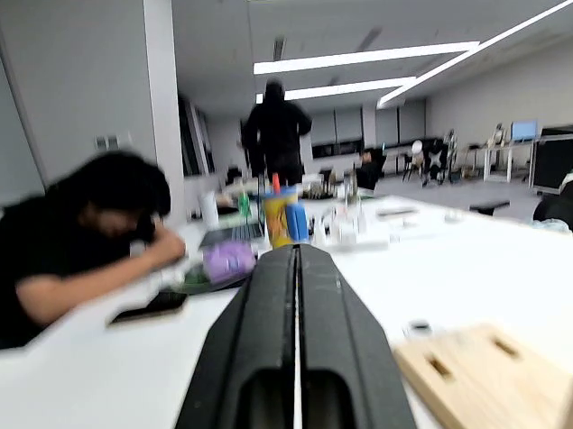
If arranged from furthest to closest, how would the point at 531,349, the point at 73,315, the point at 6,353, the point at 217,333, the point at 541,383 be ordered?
the point at 73,315 → the point at 6,353 → the point at 531,349 → the point at 541,383 → the point at 217,333

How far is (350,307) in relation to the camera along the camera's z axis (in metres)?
0.063

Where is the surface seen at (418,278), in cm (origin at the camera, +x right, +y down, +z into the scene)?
(26.8, 13.1, 54.2)

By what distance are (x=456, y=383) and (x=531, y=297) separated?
28.1 centimetres

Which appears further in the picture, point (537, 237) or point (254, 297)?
point (537, 237)

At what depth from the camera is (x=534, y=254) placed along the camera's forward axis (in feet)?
1.893

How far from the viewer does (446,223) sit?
894mm

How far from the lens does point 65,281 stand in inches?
24.75

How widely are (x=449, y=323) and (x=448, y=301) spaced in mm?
68

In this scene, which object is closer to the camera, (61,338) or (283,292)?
(283,292)

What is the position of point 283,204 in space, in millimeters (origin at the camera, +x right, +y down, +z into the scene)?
(-6, -22, 615)

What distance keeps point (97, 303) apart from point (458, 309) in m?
0.741

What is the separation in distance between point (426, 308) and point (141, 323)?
20.34 inches

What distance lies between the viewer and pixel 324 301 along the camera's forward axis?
0.064 metres

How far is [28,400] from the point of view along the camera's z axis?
34.6 centimetres

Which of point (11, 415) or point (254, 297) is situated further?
point (11, 415)

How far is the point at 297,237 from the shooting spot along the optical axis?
0.602 meters

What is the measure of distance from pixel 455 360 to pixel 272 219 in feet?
1.422

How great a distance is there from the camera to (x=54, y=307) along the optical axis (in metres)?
0.594

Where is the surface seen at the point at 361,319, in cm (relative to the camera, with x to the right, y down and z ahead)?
(1.7, 2.4, 6.1)

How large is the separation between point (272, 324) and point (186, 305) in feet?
1.854

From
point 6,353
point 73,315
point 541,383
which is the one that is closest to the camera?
point 541,383

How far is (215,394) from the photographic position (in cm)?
4.9
